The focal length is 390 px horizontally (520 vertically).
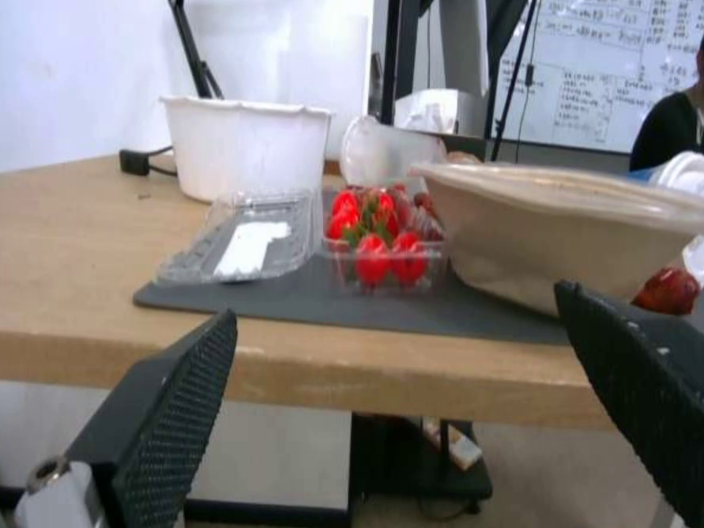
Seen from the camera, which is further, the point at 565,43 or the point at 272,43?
the point at 565,43

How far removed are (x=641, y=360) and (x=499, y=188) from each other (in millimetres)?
149

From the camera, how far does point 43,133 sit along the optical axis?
792 millimetres

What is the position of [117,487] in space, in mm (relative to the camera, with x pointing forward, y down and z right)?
(64, 28, -39)

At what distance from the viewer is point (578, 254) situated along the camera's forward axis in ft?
0.70

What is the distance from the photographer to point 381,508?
1078 mm

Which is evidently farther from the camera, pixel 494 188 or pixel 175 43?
pixel 175 43

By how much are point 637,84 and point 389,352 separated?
2.97m

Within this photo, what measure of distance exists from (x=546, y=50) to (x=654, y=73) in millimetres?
733

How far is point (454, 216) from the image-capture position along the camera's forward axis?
0.863 feet

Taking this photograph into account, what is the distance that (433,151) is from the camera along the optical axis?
474 millimetres

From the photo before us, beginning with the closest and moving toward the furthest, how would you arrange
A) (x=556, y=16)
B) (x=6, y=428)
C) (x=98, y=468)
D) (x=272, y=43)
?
(x=98, y=468)
(x=272, y=43)
(x=6, y=428)
(x=556, y=16)

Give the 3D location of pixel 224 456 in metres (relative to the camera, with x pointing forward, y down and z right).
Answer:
(0.966, 0.367, -0.320)

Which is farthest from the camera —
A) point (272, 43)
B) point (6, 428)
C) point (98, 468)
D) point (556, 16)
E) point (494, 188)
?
point (556, 16)

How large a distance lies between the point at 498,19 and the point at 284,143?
1.06 m

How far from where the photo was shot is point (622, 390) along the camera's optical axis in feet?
0.28

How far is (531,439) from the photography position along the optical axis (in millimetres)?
1375

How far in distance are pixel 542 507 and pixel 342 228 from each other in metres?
1.15

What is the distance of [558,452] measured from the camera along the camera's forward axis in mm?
1320

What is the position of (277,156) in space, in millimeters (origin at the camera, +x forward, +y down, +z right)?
(445, -91, -84)

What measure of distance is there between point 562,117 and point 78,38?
8.347 ft

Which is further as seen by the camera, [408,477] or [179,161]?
[408,477]

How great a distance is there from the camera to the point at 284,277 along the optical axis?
10.73 inches
